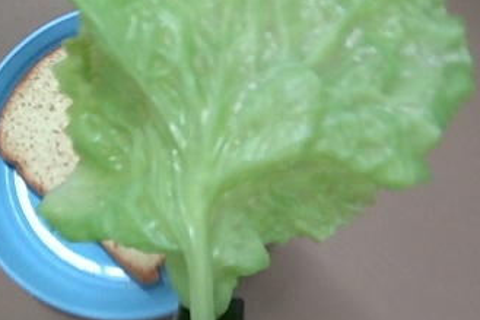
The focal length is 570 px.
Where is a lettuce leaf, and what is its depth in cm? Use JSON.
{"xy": [266, 70], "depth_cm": 13.0}
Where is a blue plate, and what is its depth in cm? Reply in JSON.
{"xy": [75, 278], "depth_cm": 34.6}
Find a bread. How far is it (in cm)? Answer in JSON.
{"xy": [32, 141], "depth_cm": 35.4}
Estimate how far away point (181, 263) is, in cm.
13.9
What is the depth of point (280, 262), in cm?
37.3
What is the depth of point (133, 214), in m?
0.142
